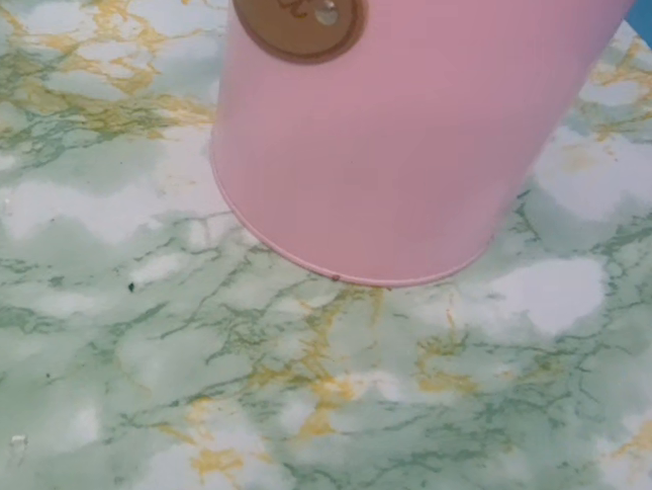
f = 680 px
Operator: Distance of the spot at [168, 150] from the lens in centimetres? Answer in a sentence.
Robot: I'd estimate 24.3 centimeters.
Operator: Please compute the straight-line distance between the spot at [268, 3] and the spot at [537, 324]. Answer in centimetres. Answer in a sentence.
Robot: My estimate is 12.6 centimeters.
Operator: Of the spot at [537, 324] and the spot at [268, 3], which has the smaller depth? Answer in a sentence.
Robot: The spot at [268, 3] sits closer.
